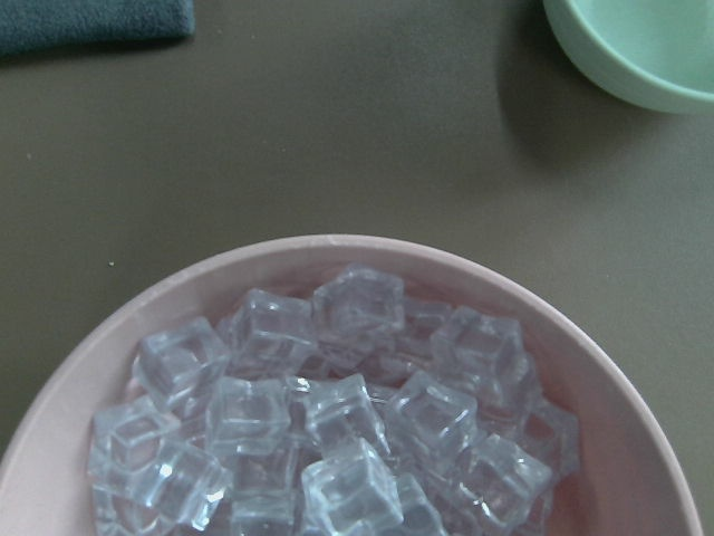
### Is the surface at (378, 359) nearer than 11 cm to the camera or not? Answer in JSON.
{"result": false}

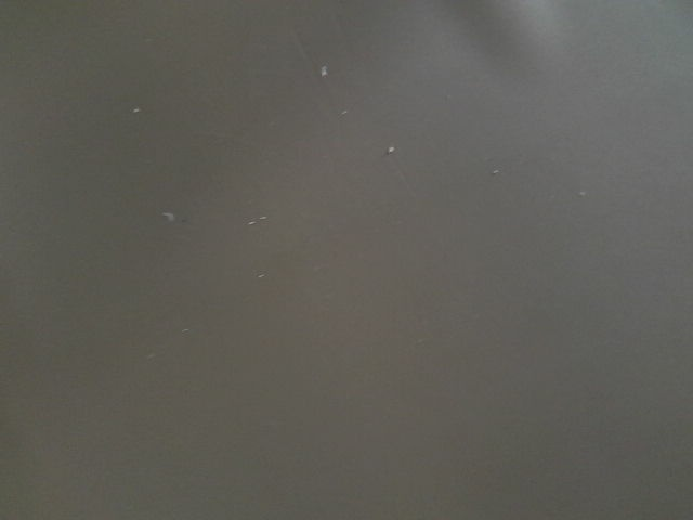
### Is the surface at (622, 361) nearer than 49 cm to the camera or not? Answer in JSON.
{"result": true}

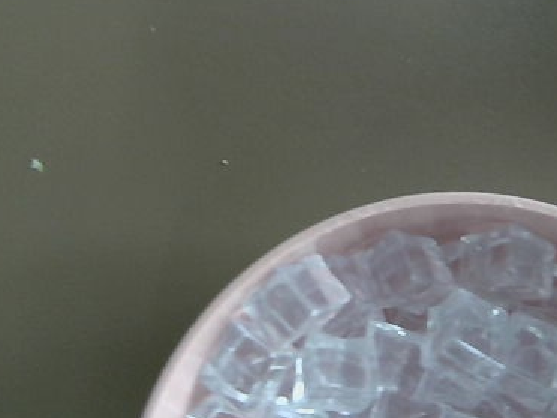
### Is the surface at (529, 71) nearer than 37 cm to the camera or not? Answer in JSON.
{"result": true}

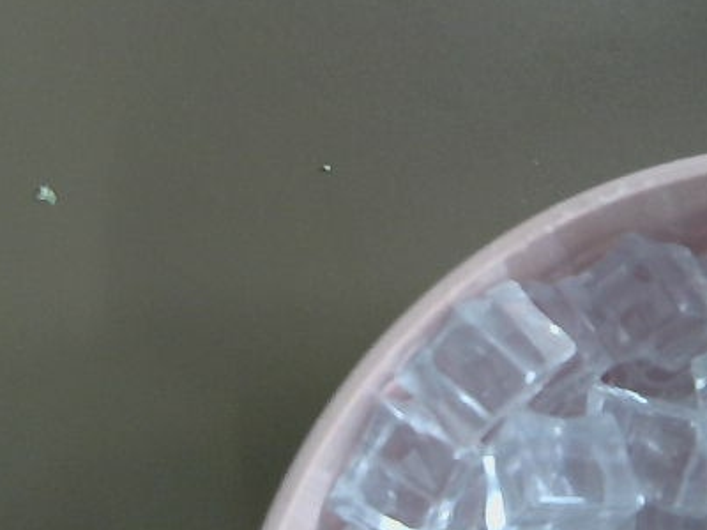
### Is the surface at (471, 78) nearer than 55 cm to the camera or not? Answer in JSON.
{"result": true}

